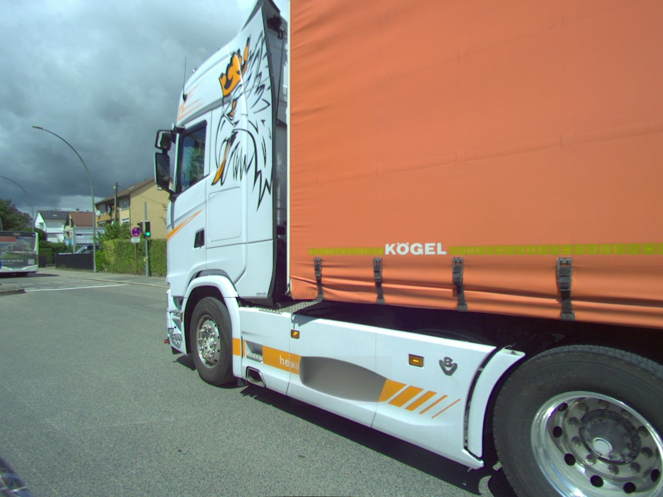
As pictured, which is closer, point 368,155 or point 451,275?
point 451,275

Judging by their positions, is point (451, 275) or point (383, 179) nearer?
point (451, 275)

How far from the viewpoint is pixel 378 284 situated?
16.3 ft

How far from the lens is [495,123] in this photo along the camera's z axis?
2.31 metres

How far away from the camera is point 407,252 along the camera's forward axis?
8.55 feet

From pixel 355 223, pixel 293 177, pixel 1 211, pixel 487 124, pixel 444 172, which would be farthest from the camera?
pixel 1 211

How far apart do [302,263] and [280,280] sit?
36 centimetres

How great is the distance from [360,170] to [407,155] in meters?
0.97

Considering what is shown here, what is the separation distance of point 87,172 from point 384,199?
30.9 metres

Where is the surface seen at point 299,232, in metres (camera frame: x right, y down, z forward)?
(-0.27, -0.14, 3.49)

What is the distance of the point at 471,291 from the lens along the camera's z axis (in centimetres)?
240

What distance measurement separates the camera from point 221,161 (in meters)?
4.37

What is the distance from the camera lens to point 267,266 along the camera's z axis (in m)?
3.75

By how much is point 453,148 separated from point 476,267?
0.69m

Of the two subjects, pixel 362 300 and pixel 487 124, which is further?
pixel 362 300

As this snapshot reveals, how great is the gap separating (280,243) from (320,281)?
713 millimetres

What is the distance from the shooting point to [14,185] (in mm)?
43512

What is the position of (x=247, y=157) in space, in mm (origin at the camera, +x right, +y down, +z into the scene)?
(-812, -858, 3959)

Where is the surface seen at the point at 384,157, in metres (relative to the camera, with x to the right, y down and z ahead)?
(0.63, -1.06, 4.99)

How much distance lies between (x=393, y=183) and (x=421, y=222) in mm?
2219

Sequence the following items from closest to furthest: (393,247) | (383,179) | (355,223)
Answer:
(393,247) < (355,223) < (383,179)

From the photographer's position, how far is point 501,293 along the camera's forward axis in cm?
231

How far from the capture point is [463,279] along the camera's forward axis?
241 centimetres
